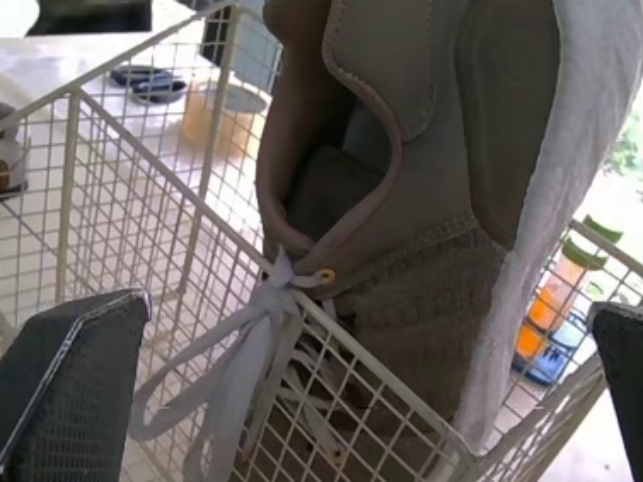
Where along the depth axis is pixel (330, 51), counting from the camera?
18.1 cm
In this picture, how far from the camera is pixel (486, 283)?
21.7 cm
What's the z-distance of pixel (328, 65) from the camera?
18.6 cm
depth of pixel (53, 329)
7.7 cm
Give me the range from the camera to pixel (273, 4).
18.6 cm
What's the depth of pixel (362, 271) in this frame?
21.6 cm
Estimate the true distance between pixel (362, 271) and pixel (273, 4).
8.4 cm
